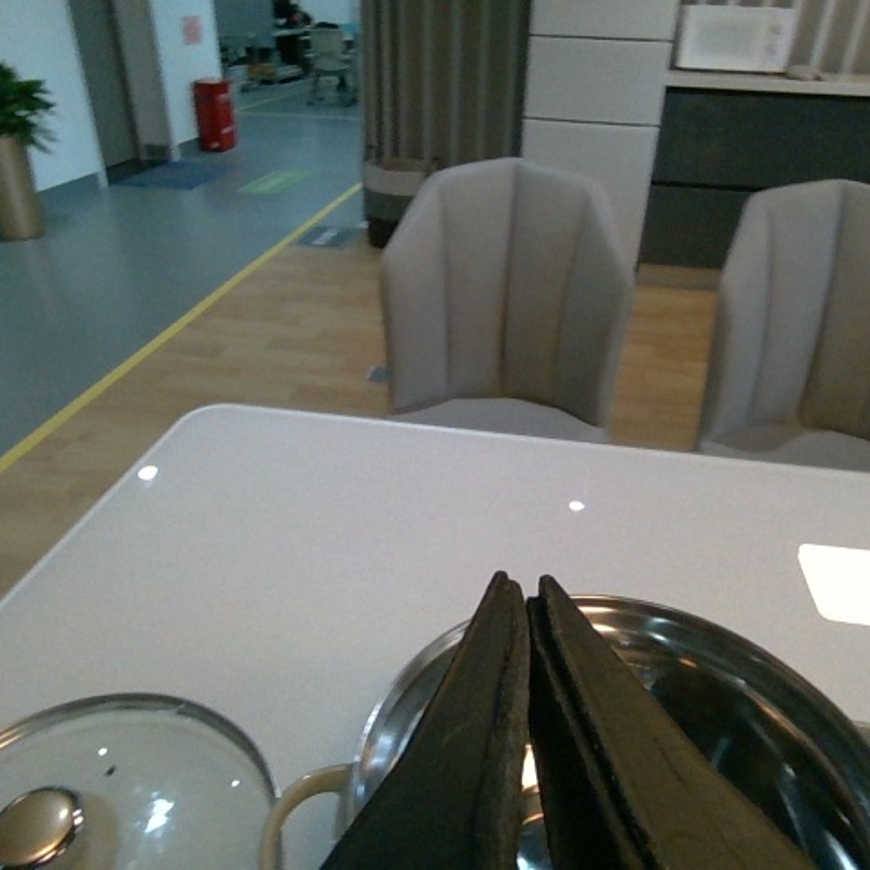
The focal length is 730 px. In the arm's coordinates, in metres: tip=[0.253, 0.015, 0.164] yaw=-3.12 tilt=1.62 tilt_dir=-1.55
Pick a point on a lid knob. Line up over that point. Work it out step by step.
Lid knob: at (33, 832)
Spot straight below the gripper: below the image
Offset right in the image ≈ -0.213 m
Offset up in the image ≈ 0.151 m
Image right, in the arm's axes = (cos(yaw), sin(yaw)) = (cos(-3.12), sin(-3.12)) = (-1.000, -0.022)
Image up, in the arm's axes = (-sin(yaw), cos(yaw)) = (0.022, -1.000)
Move = offset right * image right + offset up * image up = -0.213 * (-1.000, -0.022) + 0.151 * (0.022, -1.000) = (0.216, -0.146) m
Goal = tip + move = (0.253, 0.015) + (0.216, -0.146) = (0.469, -0.131) m
Length of the move = sqrt(0.216^2 + (-0.146)^2) = 0.261 m
Already lined up (within 0.02 m)? 0.261 >= 0.02, so no
